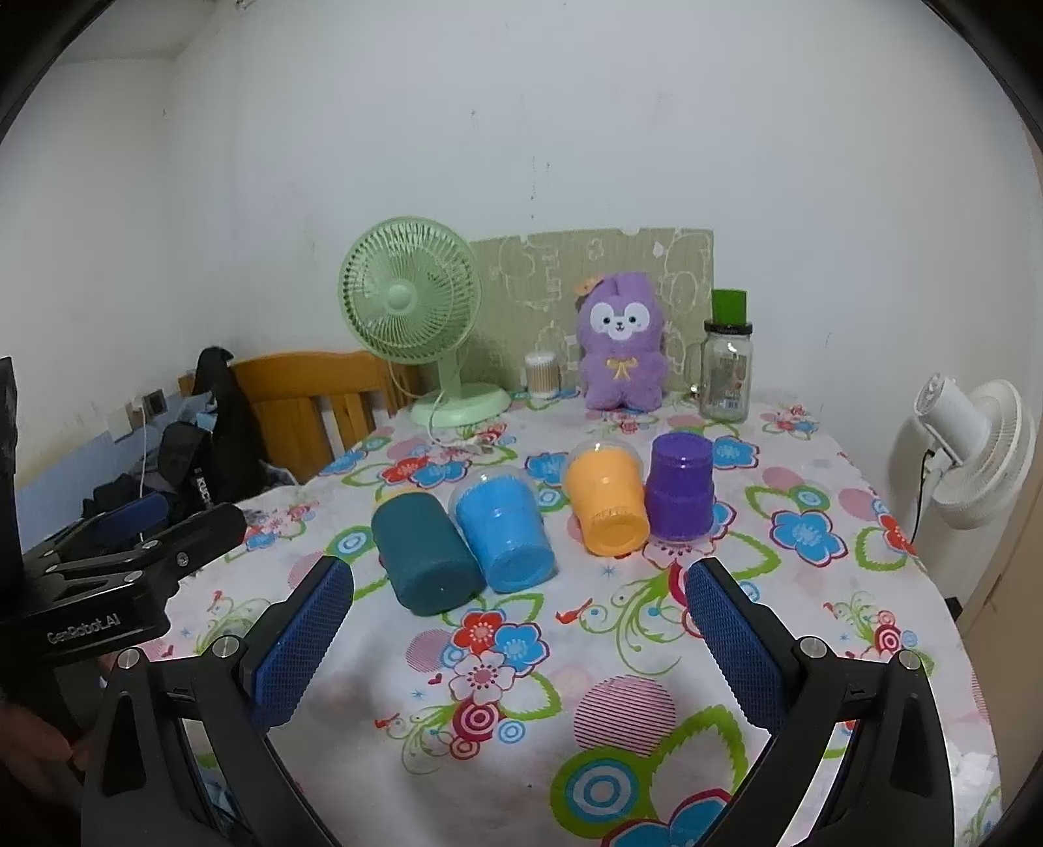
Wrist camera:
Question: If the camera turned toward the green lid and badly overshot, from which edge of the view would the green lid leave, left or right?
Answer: left

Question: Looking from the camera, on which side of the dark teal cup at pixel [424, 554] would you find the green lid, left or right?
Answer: right

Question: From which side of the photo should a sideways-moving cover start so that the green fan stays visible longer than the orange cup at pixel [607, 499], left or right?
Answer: right

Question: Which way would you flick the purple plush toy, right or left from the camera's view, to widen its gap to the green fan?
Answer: right

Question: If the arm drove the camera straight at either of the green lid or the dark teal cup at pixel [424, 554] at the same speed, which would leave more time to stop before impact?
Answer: the green lid

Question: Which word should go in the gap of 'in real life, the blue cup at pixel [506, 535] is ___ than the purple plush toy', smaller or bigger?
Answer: smaller

